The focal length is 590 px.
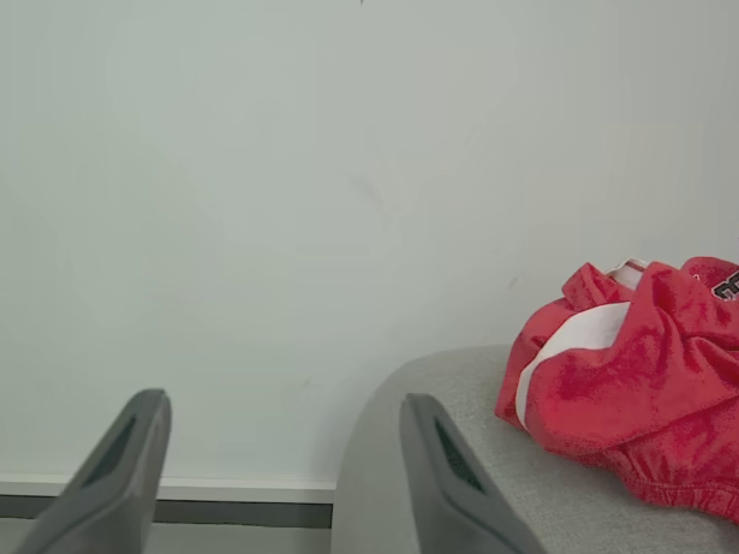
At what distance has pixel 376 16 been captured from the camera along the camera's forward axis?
542 millimetres

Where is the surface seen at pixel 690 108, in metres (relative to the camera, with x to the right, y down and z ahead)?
(0.293, -0.153, 0.602)

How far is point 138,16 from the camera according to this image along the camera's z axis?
1.690ft

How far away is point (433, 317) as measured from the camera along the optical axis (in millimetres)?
648

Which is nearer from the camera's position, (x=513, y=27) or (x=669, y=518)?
(x=669, y=518)

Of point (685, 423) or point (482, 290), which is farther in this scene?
point (482, 290)

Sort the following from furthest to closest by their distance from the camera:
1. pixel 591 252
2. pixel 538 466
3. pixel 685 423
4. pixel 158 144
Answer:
pixel 591 252, pixel 158 144, pixel 538 466, pixel 685 423

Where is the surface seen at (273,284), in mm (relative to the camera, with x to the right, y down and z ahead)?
(-104, 7, 613)

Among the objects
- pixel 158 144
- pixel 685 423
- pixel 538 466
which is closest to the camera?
pixel 685 423

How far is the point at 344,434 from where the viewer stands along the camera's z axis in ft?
2.26

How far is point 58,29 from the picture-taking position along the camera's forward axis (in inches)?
20.02

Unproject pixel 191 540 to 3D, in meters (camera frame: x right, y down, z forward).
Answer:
(-0.228, 0.335, 0.683)

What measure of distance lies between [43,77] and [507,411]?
1.595ft

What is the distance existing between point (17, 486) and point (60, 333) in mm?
231

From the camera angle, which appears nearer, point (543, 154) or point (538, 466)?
point (538, 466)

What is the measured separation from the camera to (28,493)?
2.141 feet

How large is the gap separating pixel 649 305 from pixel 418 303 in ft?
1.11

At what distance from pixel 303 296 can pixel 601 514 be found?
38.8 centimetres

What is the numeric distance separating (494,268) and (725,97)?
0.25 m

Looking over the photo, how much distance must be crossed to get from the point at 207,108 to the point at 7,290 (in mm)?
286

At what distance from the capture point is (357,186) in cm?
58.9

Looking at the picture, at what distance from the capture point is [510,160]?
0.60 metres

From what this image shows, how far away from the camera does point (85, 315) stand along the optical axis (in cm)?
59.7
